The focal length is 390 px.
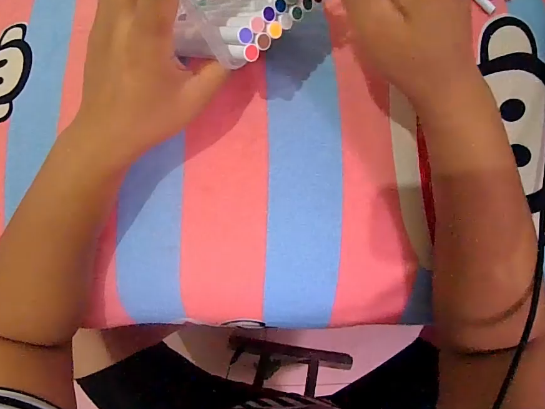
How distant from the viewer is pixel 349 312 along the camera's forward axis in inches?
11.50

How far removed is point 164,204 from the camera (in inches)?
10.84

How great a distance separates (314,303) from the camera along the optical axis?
28.8cm

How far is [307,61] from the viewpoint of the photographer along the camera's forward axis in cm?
27.5

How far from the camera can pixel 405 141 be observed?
0.891ft

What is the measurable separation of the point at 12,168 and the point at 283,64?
249 mm

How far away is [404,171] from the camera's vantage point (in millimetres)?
271

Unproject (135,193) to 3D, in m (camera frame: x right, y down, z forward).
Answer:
(-0.103, -0.008, 0.277)

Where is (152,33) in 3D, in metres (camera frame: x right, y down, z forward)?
(-0.056, -0.084, 0.169)

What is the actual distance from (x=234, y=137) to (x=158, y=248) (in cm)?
10.0

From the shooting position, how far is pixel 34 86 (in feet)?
0.944

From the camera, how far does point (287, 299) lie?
0.943ft

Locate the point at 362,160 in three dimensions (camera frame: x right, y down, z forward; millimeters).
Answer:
(65, -30, 270)

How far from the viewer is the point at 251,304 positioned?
29.2 cm
